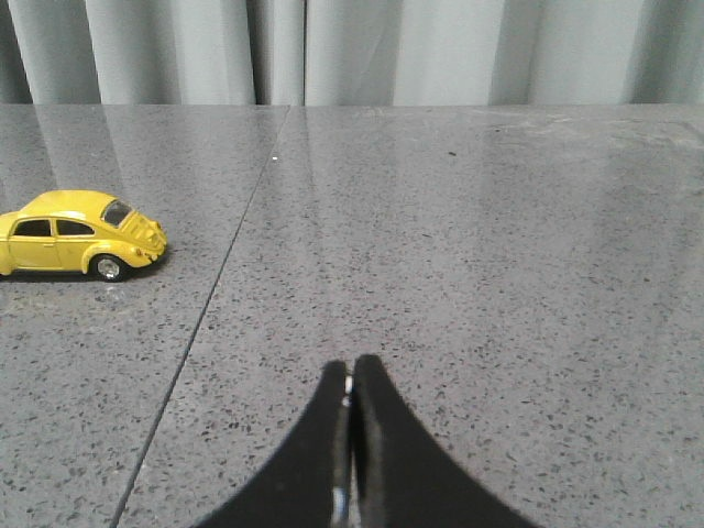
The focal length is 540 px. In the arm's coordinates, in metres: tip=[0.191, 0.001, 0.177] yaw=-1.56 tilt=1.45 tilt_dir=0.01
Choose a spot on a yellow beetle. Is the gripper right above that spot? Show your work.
Yellow beetle: pixel (84, 231)
Where the gripper would land: below the picture
Offset right in the picture ≈ -0.148 m
Offset up in the picture ≈ 0.175 m
Picture right, in the arm's axes = (cos(yaw), sin(yaw)) = (cos(-1.56), sin(-1.56)) = (0.011, -1.000)
Picture up, in the arm's axes = (-sin(yaw), cos(yaw)) = (1.000, 0.011)
Move = offset right * picture right + offset up * picture up = -0.148 * (0.011, -1.000) + 0.175 * (1.000, 0.011) = (0.173, 0.150) m
Goal = tip + move = (0.191, 0.001) + (0.173, 0.150) = (0.364, 0.151) m
Distance to move = sqrt(0.173^2 + 0.150^2) = 0.229 m
Lined up (within 0.02 m)? 0.229 >= 0.02, so no
